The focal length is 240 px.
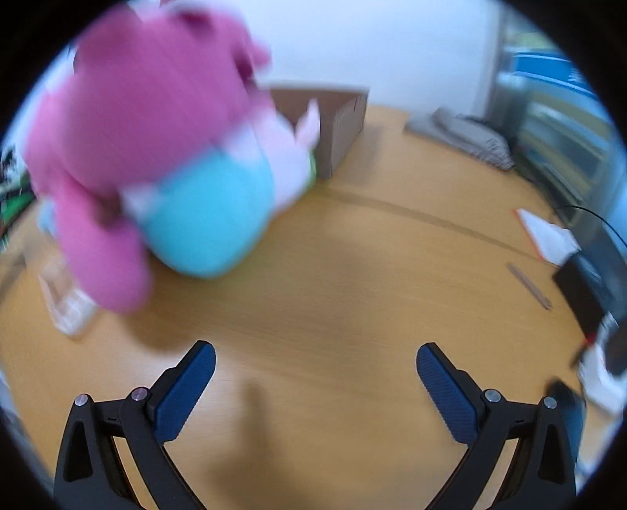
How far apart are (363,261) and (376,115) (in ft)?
2.216

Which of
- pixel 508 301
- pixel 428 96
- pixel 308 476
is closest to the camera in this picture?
pixel 308 476

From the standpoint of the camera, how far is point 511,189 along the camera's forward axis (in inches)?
15.06

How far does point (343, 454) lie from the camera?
108 millimetres

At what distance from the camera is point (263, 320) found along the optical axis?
0.544 ft

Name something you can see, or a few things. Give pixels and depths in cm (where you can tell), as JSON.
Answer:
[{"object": "box", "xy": [337, 122], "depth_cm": 25.6}, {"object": "pink toy", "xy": [149, 130]}]

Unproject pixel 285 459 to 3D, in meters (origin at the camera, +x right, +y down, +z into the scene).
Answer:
(-0.017, 0.107, 0.105)

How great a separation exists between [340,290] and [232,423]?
123mm

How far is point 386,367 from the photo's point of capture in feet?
0.481

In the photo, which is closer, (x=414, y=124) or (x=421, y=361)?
(x=421, y=361)

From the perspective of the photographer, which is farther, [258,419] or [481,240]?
[481,240]

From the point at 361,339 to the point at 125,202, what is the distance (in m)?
0.168

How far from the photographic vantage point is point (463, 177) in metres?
0.369

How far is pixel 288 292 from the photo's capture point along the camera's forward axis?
18.3 centimetres

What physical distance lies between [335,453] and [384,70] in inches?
41.13

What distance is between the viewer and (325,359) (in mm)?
149

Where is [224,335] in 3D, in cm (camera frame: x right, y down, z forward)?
(-6.4, 4.5, 15.6)

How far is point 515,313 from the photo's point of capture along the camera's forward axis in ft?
0.573
